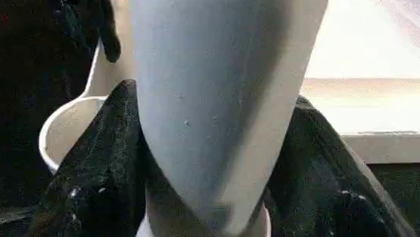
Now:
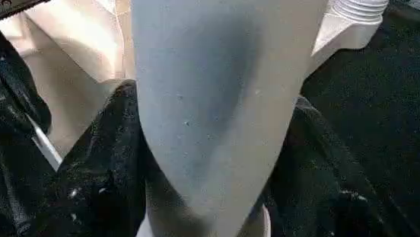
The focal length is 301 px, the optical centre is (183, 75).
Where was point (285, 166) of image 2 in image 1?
on the gripper
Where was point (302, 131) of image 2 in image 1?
on the gripper
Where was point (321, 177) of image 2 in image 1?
on the gripper
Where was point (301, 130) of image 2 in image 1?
on the gripper
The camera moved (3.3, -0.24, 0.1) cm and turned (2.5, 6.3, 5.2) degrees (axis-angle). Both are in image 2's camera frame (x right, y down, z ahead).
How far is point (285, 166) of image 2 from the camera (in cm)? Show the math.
In image 1: it moves with the camera, so can't triangulate
Depth by eye ≈ 7.4 cm
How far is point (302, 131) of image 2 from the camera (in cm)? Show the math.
In image 1: it moves with the camera, so can't triangulate
Depth by eye ≈ 7.2 cm
